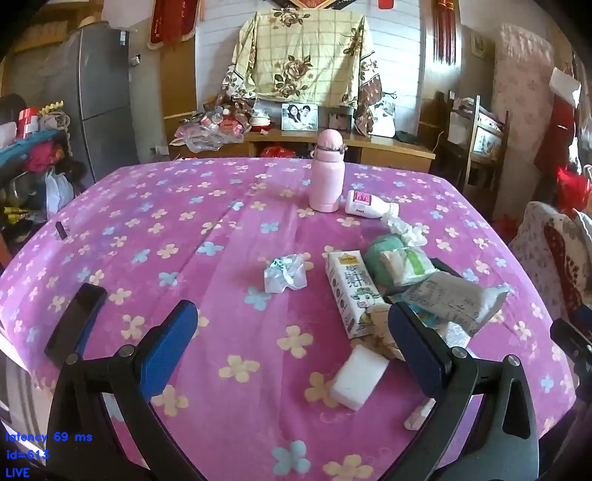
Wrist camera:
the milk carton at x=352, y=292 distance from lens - 251 millimeters
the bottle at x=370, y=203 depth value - 427 millimeters
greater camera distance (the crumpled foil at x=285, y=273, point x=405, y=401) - the crumpled foil at x=285, y=273
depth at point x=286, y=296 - 295 millimeters
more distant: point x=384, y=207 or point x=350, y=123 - point x=350, y=123
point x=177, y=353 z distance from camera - 83 millimeters
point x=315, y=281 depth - 317 millimeters
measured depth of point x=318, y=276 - 324 millimeters
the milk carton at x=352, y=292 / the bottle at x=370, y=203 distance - 237 millimeters
